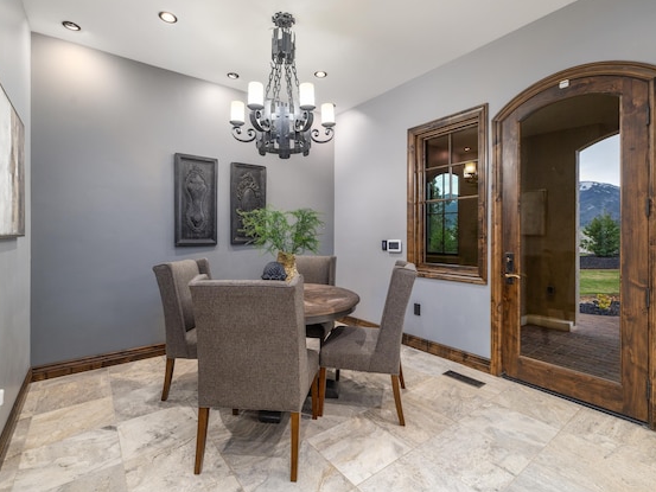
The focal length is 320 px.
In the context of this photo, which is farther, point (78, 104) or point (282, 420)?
point (78, 104)

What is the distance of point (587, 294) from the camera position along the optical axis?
7.94ft

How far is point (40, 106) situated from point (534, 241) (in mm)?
4322

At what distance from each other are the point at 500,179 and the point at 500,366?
5.40 feet

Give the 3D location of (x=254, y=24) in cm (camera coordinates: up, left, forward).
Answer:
(179, 59, 259)

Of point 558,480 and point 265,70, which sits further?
point 265,70

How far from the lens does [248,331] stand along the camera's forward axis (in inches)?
59.8

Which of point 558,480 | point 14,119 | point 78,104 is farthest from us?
point 78,104

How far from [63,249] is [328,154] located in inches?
128

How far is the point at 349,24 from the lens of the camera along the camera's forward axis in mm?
2608

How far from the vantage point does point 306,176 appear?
446 cm

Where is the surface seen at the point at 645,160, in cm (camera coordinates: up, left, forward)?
(55, -203, 205)

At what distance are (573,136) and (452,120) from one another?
3.46 ft

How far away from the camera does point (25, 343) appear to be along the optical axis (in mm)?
2534

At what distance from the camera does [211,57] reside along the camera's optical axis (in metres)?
3.10

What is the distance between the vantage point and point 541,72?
8.35 feet

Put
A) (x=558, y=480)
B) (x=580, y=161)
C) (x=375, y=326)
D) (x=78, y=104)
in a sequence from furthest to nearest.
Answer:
(x=375, y=326)
(x=78, y=104)
(x=580, y=161)
(x=558, y=480)

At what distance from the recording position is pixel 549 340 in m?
2.63

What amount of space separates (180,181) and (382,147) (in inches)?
92.7

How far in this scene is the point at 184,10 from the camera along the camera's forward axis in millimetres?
2437

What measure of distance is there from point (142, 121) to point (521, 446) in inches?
160

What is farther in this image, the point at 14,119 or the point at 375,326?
the point at 375,326

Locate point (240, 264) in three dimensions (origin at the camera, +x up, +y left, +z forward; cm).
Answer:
(-23, 105, 387)
